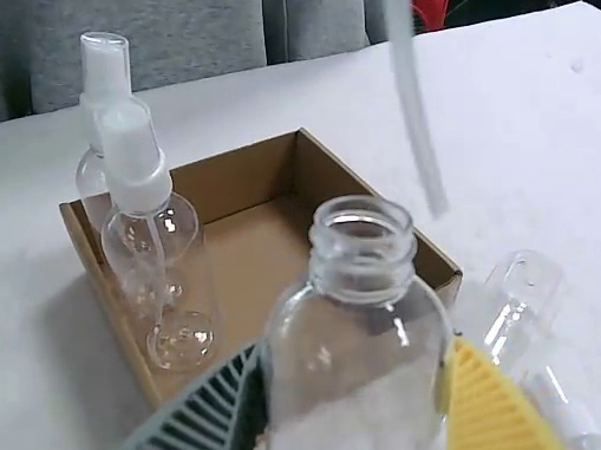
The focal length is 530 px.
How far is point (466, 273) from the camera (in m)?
0.374
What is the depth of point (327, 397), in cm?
11.1
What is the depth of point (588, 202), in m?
0.438
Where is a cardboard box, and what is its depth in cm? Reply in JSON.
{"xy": [256, 193], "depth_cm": 38.8}
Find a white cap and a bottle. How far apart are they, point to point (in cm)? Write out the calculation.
White cap: at (138, 178), depth ≈ 22.8 cm
Bottle: at (351, 356), depth ≈ 10.9 cm
Offset across the image ≈ 10.1 cm
Depth offset = 22.8 - 10.9 = 11.9 cm
Distance = √(offset across the image² + depth offset²) = √(10.1² + 11.9²) = 15.6 cm
